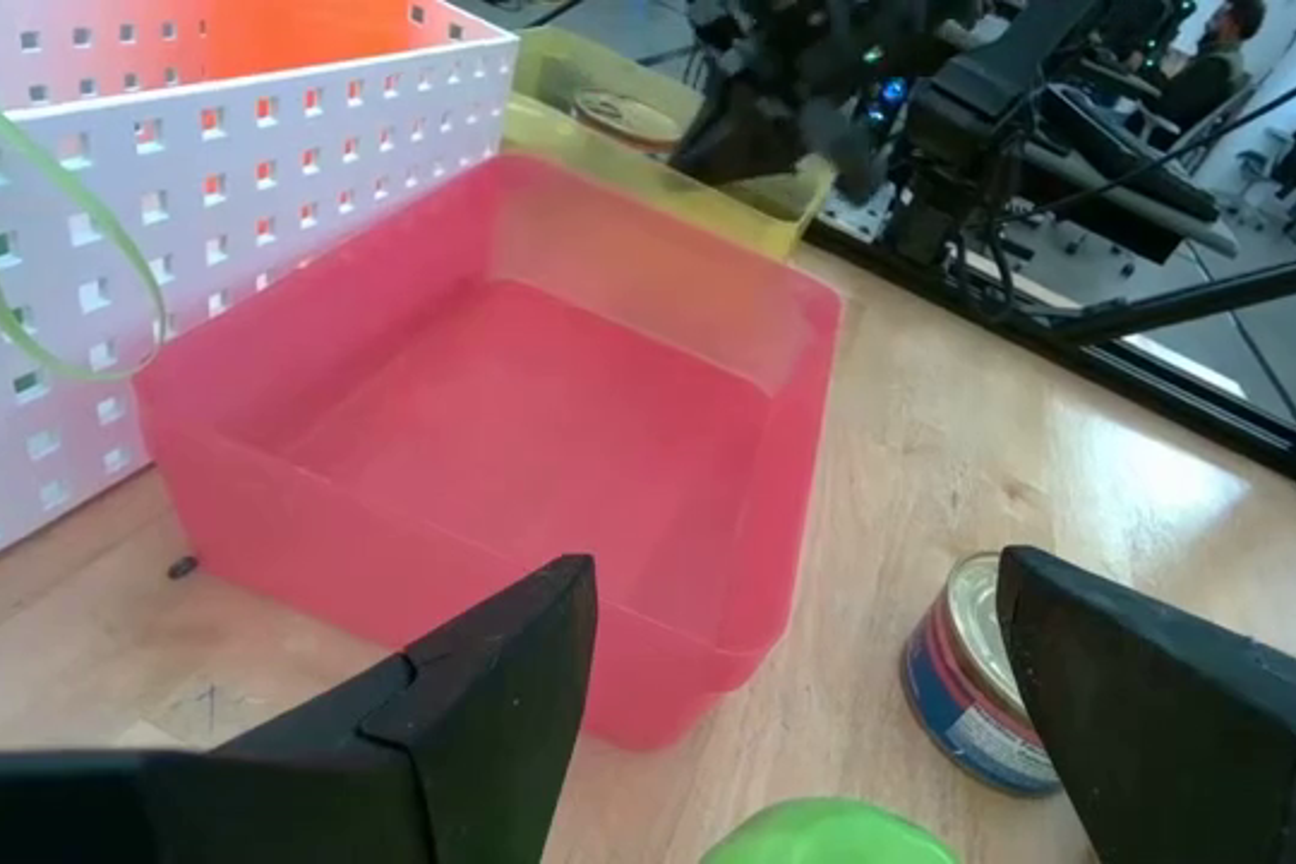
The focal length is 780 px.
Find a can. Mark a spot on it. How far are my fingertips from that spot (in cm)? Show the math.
Where the fingertips would meet: at (793, 577), depth ≈ 11.0 cm
Can: at (985, 673), depth ≈ 26.3 cm
Ahead = object depth - fingertip depth = 26.3 - 11.0 = 15.3 cm
Right of the fingertips ≈ 7.9 cm
Down from the fingertips ≈ 6.0 cm
Straight-line distance = √(ahead² + right² + down²) = √(15.3² + 7.9² + 6.0²) = 18.2 cm
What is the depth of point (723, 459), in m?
0.37
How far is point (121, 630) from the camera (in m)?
0.22
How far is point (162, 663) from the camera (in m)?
0.21
